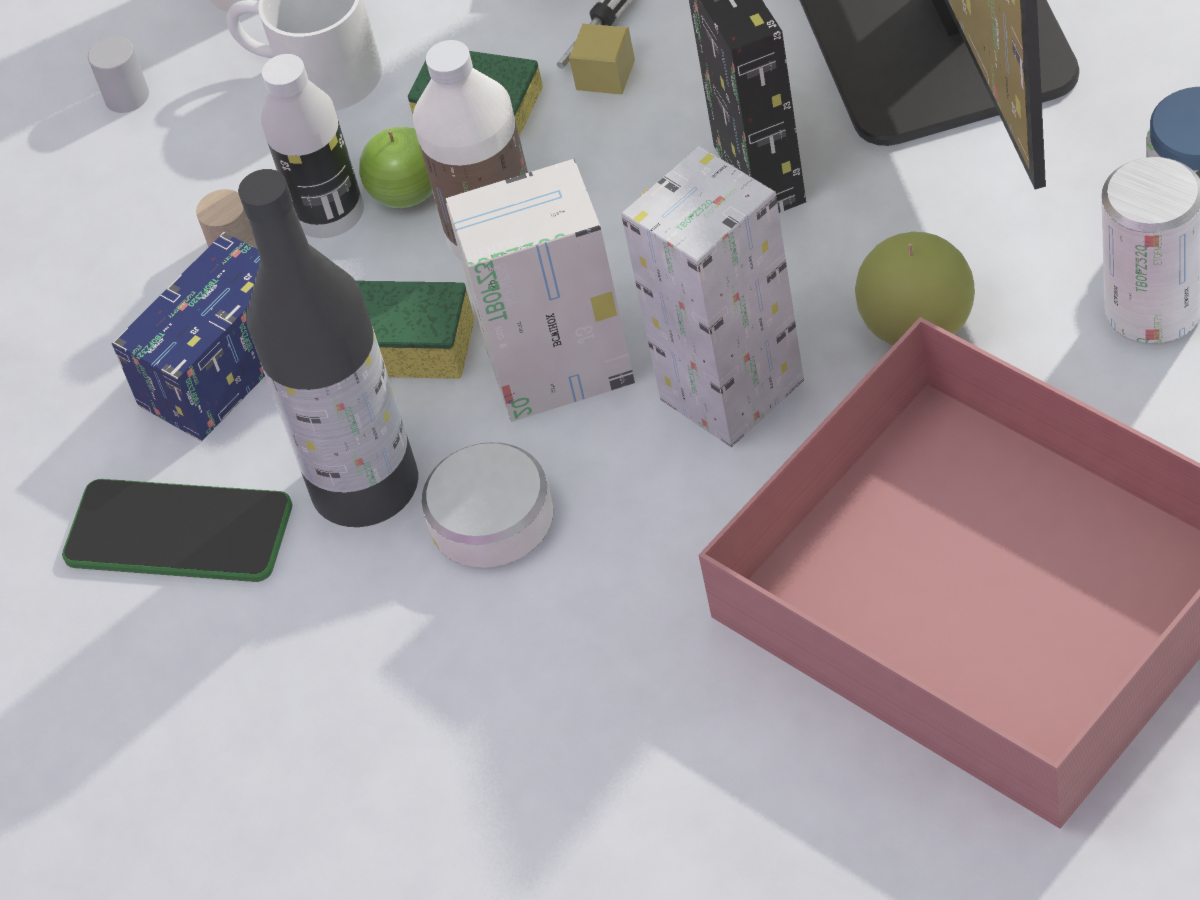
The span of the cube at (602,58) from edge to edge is 0.05 m.
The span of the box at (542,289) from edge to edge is 0.09 m.
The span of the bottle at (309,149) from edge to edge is 0.05 m.
